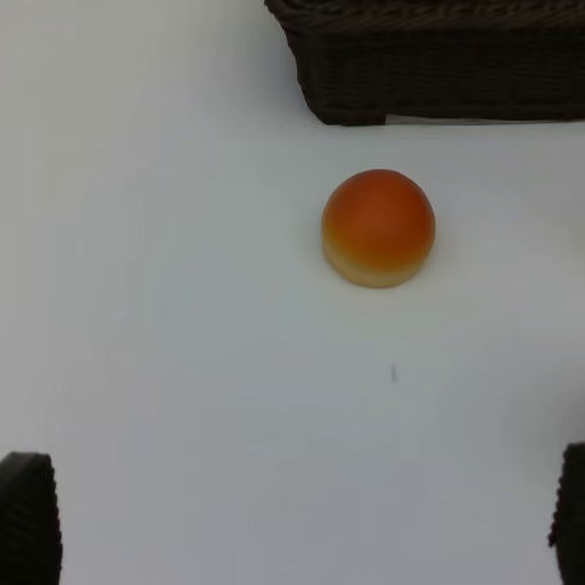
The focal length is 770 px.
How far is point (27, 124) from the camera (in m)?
0.53
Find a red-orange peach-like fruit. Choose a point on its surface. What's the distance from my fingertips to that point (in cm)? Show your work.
Where the fingertips would meet: at (305, 473), depth ≈ 12.4 cm
Red-orange peach-like fruit: at (378, 225), depth ≈ 42.3 cm
Forward = object depth - fingertip depth = 42.3 - 12.4 = 29.9 cm
Right of the fingertips ≈ 4.9 cm
Down from the fingertips ≈ -6.4 cm
Distance = √(forward² + right² + down²) = √(29.9² + 4.9² + (-6.4)²) = 31.0 cm
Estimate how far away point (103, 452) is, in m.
0.39
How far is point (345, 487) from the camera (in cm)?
38.4
